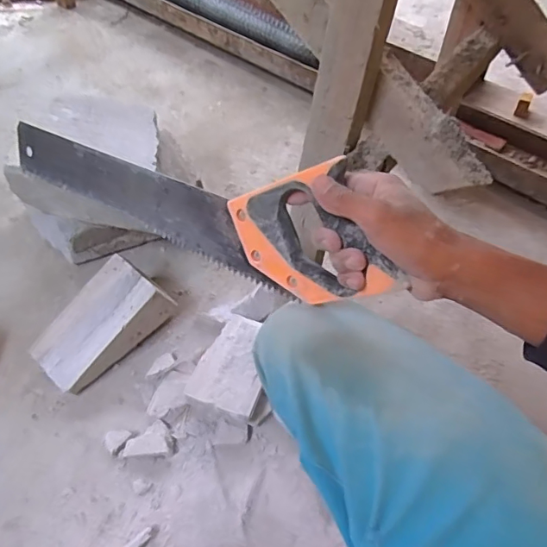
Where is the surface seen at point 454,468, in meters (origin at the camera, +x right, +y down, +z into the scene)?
(0.139, 0.150, 0.393)

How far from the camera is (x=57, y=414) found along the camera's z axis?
74.2 cm

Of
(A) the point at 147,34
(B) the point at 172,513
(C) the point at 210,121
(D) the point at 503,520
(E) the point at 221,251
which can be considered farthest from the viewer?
(A) the point at 147,34

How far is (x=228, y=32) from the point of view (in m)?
1.265

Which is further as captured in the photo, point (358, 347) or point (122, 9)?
point (122, 9)

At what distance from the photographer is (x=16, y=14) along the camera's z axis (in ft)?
4.794

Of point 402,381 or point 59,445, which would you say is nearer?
point 402,381

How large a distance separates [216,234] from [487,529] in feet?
1.091

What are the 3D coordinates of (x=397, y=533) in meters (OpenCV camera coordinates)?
(0.094, 0.197, 0.388)

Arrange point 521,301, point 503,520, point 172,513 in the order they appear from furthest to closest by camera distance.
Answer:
1. point 172,513
2. point 503,520
3. point 521,301

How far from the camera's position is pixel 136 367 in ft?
2.600

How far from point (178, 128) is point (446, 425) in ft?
3.121

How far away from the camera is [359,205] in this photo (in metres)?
0.369

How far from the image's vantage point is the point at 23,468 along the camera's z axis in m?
0.690

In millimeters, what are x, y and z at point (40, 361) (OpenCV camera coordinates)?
(-350, 131, 768)

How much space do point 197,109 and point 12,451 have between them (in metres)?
0.816

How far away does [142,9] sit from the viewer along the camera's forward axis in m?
1.420

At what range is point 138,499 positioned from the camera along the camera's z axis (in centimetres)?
67.5

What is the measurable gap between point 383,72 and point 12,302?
2.257 ft

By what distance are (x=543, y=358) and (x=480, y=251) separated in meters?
0.098

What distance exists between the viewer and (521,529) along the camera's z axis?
0.379 m

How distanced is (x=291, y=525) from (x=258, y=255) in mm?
401
